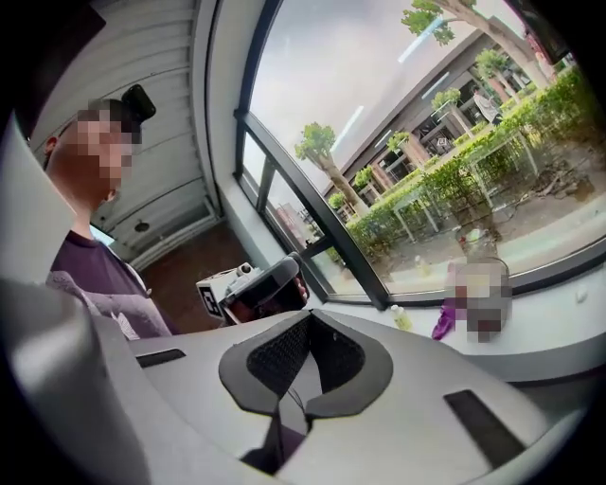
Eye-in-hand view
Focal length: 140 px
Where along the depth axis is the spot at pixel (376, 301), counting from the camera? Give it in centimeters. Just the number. 89.1
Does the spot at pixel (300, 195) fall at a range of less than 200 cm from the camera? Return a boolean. True
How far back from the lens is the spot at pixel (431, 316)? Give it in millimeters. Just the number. 555
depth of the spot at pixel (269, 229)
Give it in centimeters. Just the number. 161.1
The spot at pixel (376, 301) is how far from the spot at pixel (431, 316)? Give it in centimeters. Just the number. 37.7
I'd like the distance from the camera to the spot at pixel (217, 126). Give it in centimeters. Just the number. 95.2
